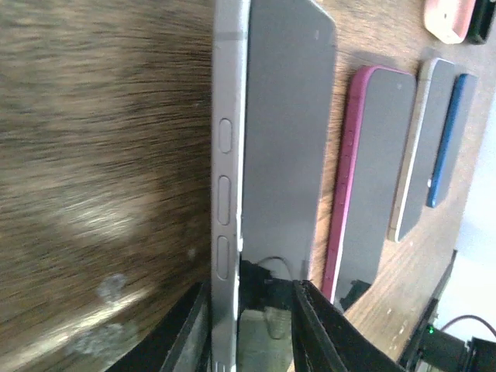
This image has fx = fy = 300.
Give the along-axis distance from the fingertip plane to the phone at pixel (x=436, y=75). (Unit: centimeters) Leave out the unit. 16.3
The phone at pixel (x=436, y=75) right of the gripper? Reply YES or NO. YES.
